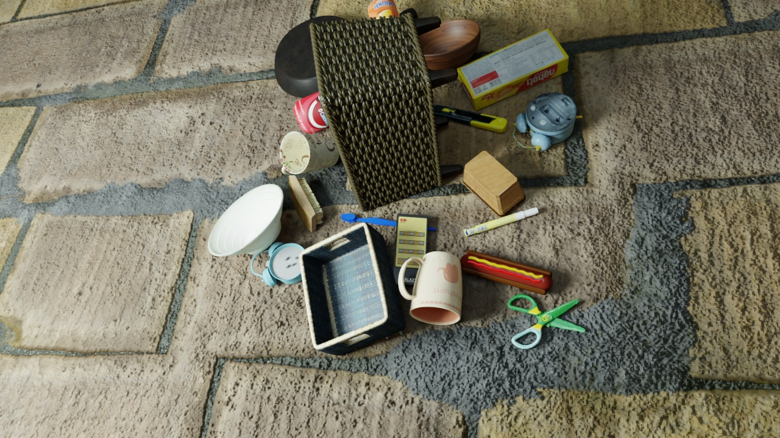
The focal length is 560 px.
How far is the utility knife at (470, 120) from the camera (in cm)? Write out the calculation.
Opposite edges: (434, 111), (507, 126)
Actual size across the line of sight ≈ 14.8 cm
Size in the image = √((507 - 434)² + (126 - 111)²) = 75 px
Depth = focal length × actual size / size in the image = 560 × 14.8 / 75 = 110.5 cm
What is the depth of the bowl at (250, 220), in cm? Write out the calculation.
Opposite edges: (210, 253), (282, 191)
Actual size across the line of sight ≈ 18.2 cm
Size in the image = √((282 - 210)² + (253 - 191)²) = 95 px
Depth = focal length × actual size / size in the image = 560 × 18.2 / 95 = 107.3 cm
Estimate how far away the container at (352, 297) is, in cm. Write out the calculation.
Opposite edges: (333, 235), (363, 347)
Actual size across the line of sight ≈ 19.8 cm
Size in the image = √((363 - 333)² + (347 - 235)²) = 116 px
Depth = focal length × actual size / size in the image = 560 × 19.8 / 116 = 95.6 cm
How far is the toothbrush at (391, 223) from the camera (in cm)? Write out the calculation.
Opposite edges: (340, 216), (434, 231)
Actual size across the line of sight ≈ 17.7 cm
Size in the image = √((434 - 340)² + (231 - 216)²) = 95 px
Depth = focal length × actual size / size in the image = 560 × 17.7 / 95 = 104.3 cm
